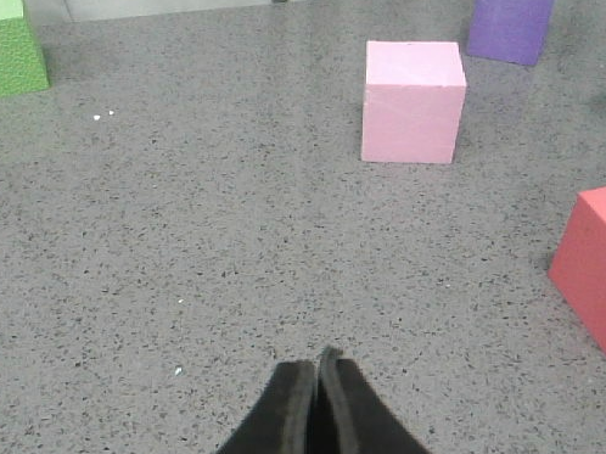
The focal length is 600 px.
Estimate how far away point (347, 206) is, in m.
0.381
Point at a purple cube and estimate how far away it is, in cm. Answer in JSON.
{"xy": [510, 26], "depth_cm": 49.2}
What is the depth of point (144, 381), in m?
0.290
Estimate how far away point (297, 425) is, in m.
0.091
